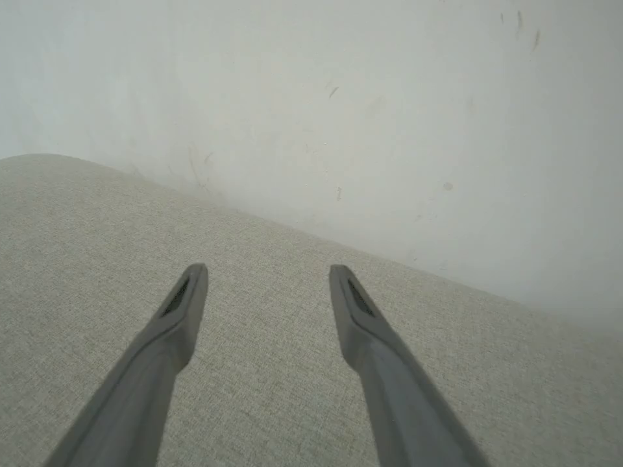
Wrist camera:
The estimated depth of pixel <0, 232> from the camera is 0.27 meters.
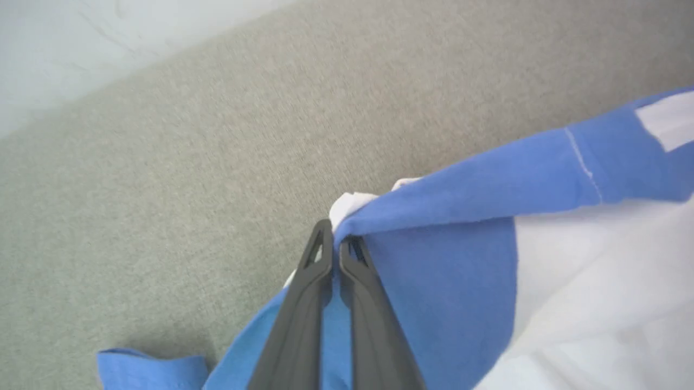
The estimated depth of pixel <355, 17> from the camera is 0.27 meters.
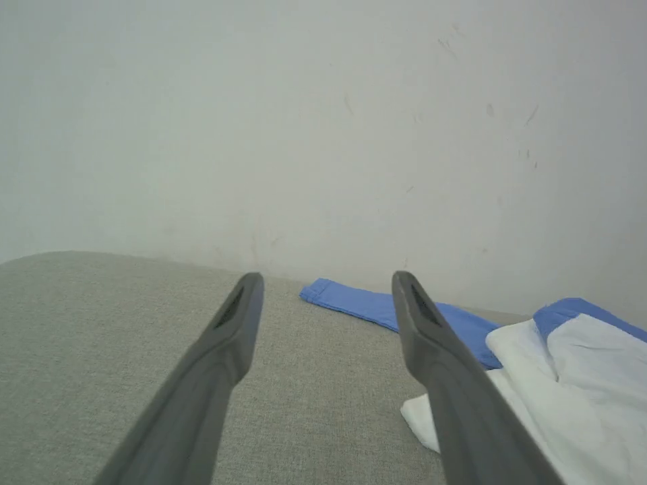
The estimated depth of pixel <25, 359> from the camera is 0.26 meters.
